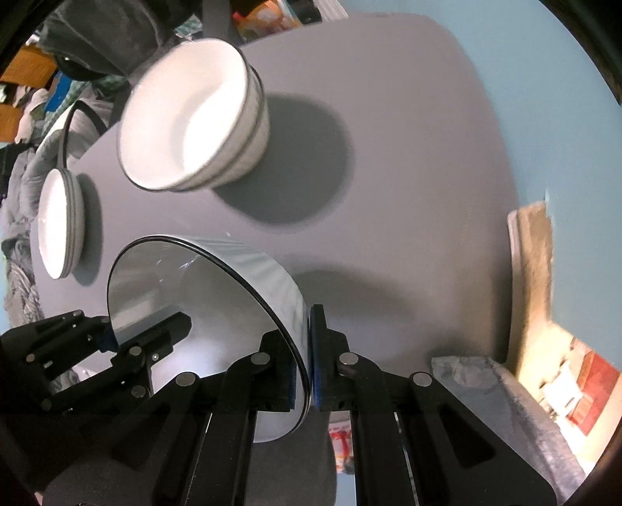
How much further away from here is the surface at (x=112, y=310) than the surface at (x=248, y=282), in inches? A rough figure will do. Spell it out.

One inch

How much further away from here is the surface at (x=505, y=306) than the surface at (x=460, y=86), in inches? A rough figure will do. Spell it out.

One inch

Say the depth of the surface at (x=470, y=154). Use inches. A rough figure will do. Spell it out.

Seven inches

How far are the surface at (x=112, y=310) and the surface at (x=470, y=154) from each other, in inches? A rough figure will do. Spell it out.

Thirteen inches

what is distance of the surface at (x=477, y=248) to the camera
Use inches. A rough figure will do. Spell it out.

Eight inches

